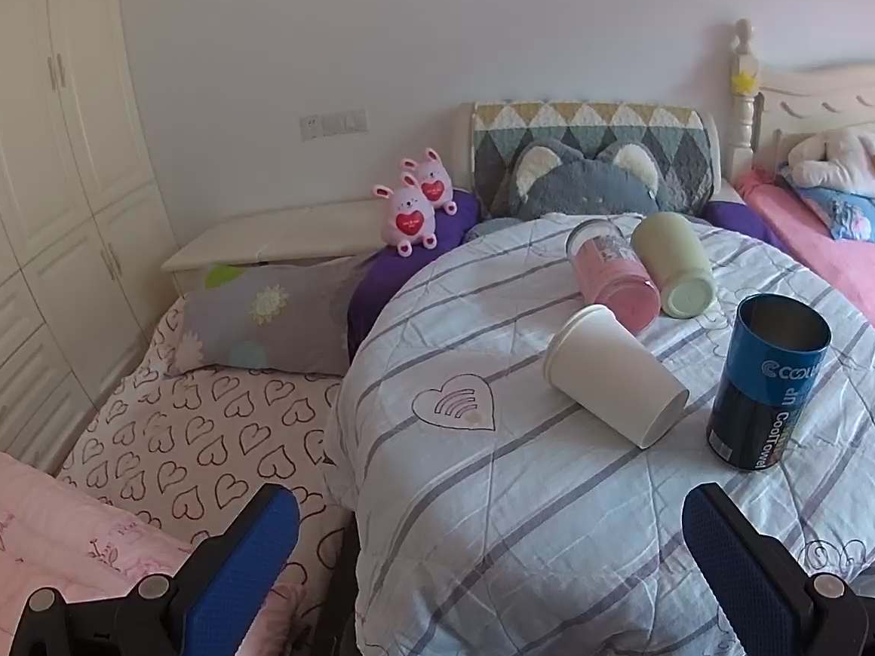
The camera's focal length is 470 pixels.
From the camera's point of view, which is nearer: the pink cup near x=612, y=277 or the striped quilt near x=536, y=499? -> The striped quilt
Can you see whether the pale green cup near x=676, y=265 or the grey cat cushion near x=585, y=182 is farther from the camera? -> The grey cat cushion
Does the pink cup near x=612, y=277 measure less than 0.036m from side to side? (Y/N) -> N
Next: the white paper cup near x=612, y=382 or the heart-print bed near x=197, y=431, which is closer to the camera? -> The white paper cup
